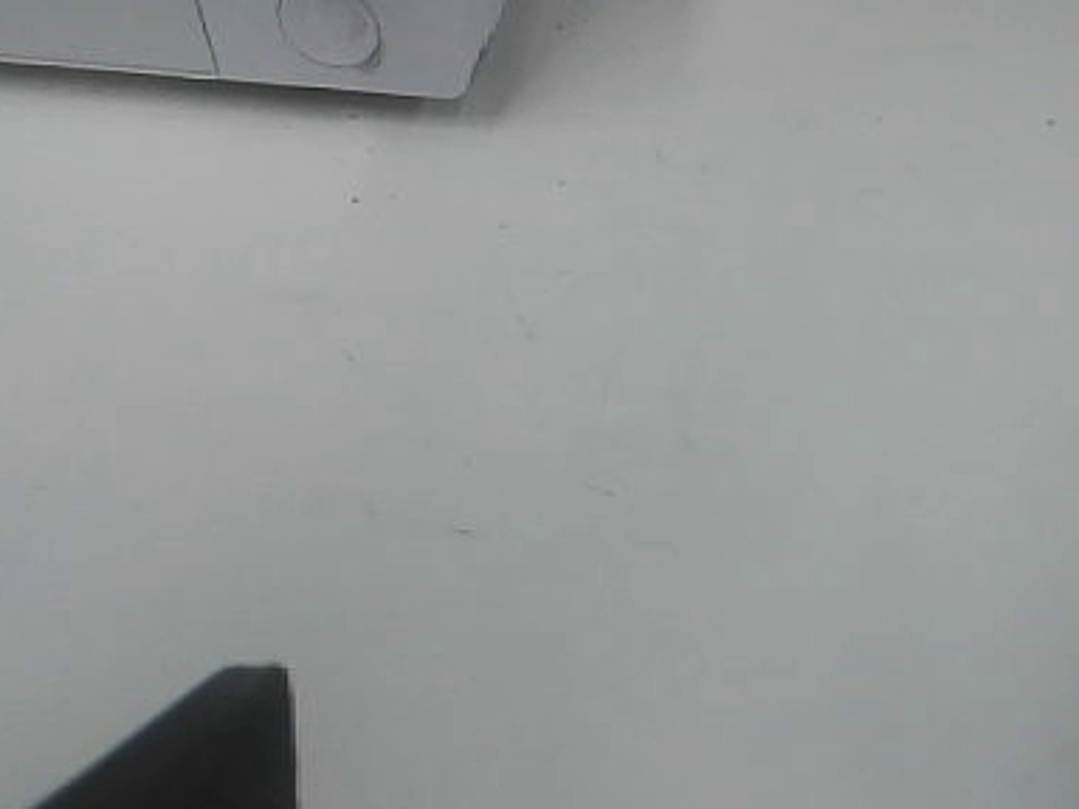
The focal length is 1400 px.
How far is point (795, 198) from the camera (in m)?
0.52
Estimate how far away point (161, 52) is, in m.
0.52
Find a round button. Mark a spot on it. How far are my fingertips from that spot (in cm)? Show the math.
Where the fingertips would meet: pixel (703, 760), depth ≈ 12.0 cm
Round button: pixel (328, 26), depth ≈ 50.2 cm
Ahead = object depth - fingertip depth = 50.2 - 12.0 = 38.2 cm
Right of the fingertips ≈ -13.3 cm
Down from the fingertips ≈ -16.2 cm
Straight-line distance = sqrt(ahead^2 + right^2 + down^2) = sqrt(38.2^2 + (-13.3)^2 + (-16.2)^2) = 43.6 cm
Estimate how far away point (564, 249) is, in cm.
49.9
